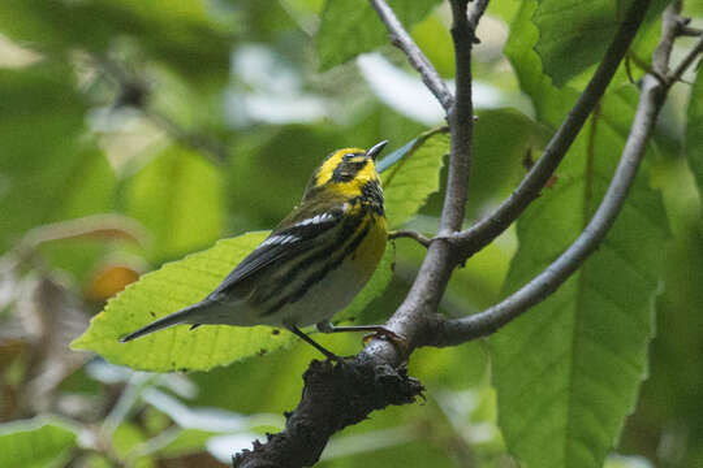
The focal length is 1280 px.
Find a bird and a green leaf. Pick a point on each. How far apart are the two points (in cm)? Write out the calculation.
Bird: pixel (305, 258), depth ≈ 46.3 cm
Green leaf: pixel (223, 261), depth ≈ 43.3 cm
Offset in the image plane ≈ 2.7 cm
Depth offset = 46.3 - 43.3 = 3.0 cm
Straight-line distance = √(offset in the image plane² + depth offset²) = √(2.7² + 3.0²) = 4.0 cm
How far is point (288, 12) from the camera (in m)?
0.69
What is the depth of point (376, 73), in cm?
57.4
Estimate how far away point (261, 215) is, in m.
0.63
